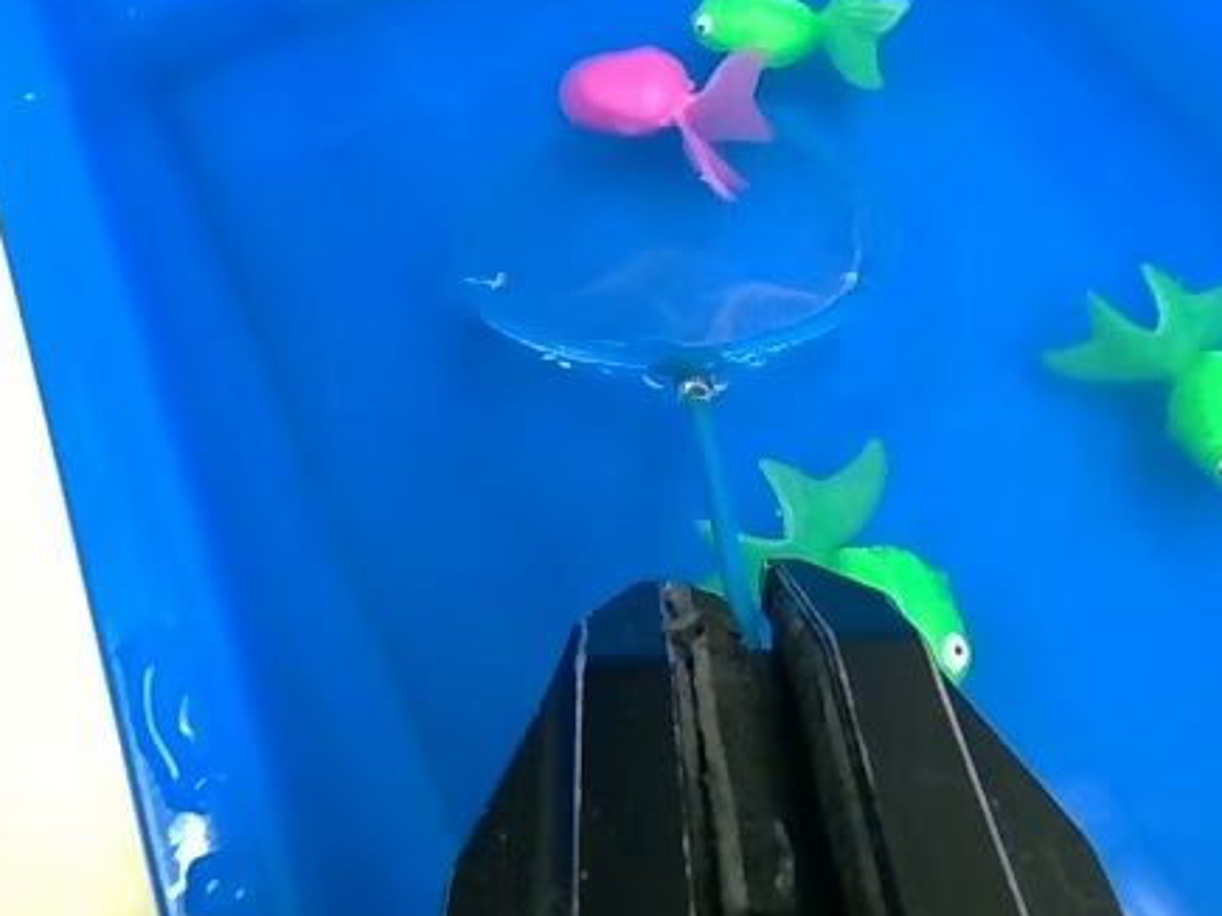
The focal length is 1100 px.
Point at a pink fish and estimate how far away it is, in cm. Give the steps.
Position in the image: (619, 91)
Edge pixels: (603, 56), (769, 139)
Size in pixels = sqrt((769 - 603)**2 + (139 - 56)**2) = 186 px
Physical size ~ 3.0 cm
Depth = focal length * physical size / size in pixels = 1100 * 3.0 / 186 = 17.7 cm
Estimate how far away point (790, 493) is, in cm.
15.1
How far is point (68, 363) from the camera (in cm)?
10.7
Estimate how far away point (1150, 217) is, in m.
0.174
